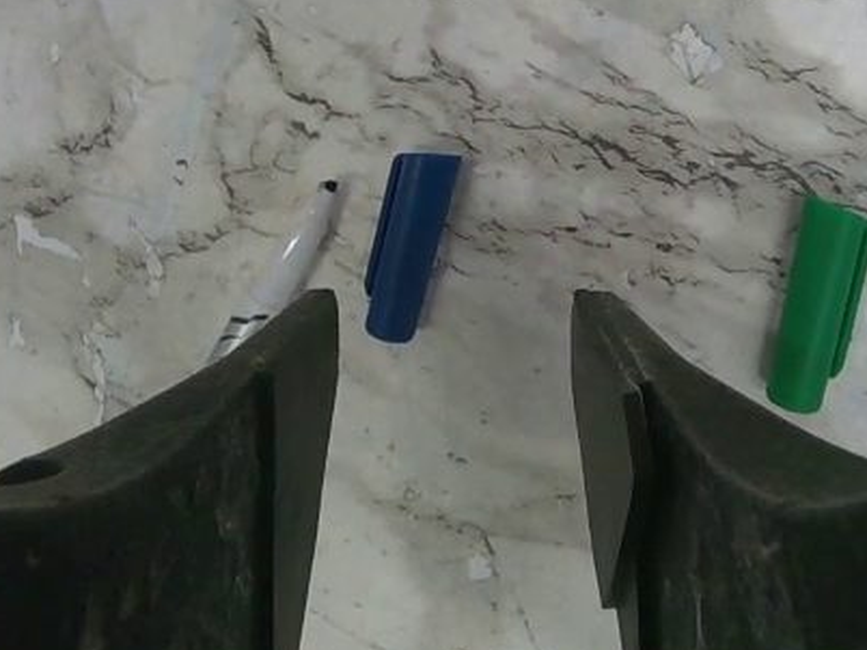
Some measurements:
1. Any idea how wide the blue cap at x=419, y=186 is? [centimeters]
Roughly 1.3 centimeters.
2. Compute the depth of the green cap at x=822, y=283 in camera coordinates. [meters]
Somewhere near 0.159 meters.
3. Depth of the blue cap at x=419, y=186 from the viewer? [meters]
About 0.171 meters.
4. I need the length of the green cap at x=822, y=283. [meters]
About 0.040 meters.
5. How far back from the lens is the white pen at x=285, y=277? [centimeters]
It's 19.0 centimeters away.
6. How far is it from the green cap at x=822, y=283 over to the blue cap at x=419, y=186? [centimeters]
Best guess: 8.0 centimeters.
